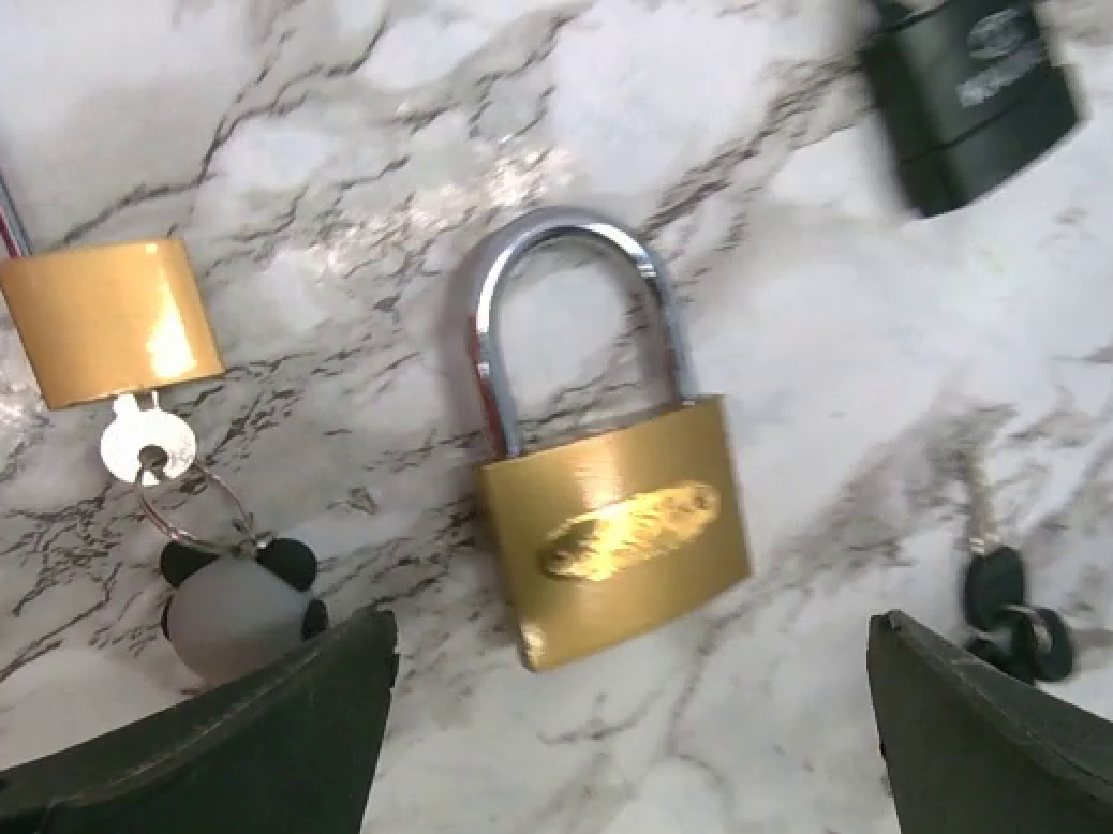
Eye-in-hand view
Question: What is the longest measurement of the brass padlock at (620, 534)? Answer in a sentence.
Answer: The estimated length of the brass padlock at (620, 534) is 101 mm.

Question: Tell me the distance between the camera and the panda charm at (243, 609). Answer in a sentence.
Answer: The panda charm at (243, 609) has a depth from the camera of 158 mm.

Question: For the small silver key at (138, 427) and the brass padlock at (620, 534), whose distance to the camera is larger? Answer in a sentence.
Answer: Comparing how far the small silver key at (138, 427) and the brass padlock at (620, 534) are from the camera, the farther is the brass padlock.

Question: I need the width of the brass padlock at (620, 534). Answer in a sentence.
Answer: The estimated width of the brass padlock at (620, 534) is 54 mm.

